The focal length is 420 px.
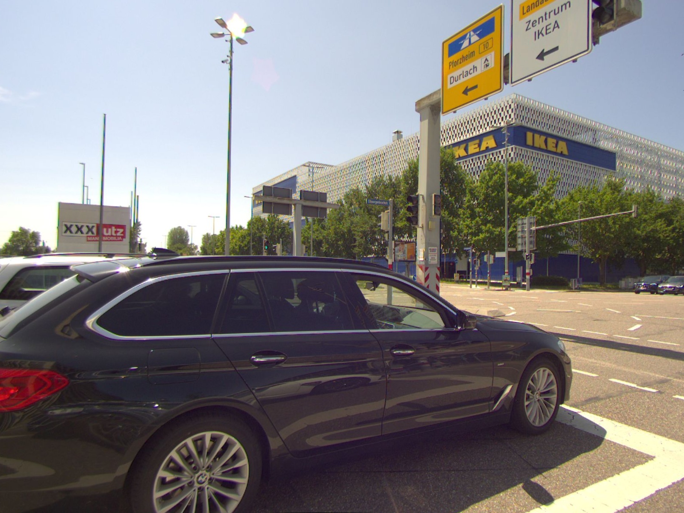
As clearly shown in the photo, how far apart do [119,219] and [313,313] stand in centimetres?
3466

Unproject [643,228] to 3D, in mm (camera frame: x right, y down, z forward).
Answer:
(39525, -3595, 56875)

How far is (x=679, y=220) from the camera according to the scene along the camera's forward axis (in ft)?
188

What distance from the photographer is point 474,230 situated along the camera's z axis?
179ft

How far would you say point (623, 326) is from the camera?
10.2 metres

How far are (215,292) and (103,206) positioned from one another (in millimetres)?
35608

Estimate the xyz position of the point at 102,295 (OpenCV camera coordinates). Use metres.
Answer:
(-1.28, 0.20, 2.20)

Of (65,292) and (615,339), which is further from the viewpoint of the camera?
(615,339)

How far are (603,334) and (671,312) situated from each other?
721 centimetres

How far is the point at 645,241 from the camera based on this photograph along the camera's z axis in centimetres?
5707

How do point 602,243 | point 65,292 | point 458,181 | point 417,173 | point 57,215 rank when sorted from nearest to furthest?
point 65,292 < point 417,173 < point 57,215 < point 602,243 < point 458,181

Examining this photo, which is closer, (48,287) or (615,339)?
(48,287)

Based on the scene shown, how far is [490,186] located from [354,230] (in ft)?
87.3

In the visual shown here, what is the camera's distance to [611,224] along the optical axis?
163 ft

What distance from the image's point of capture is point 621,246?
5940cm

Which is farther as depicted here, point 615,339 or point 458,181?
point 458,181

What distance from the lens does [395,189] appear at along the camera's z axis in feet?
243

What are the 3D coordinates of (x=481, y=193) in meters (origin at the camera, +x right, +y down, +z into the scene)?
(17.29, -7.45, 53.02)

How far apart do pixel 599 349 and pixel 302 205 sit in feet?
76.5

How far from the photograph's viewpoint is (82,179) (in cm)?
5477

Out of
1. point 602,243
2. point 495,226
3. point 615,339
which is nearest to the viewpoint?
point 615,339

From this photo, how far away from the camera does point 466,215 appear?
55.5 metres

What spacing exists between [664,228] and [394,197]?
36915 millimetres
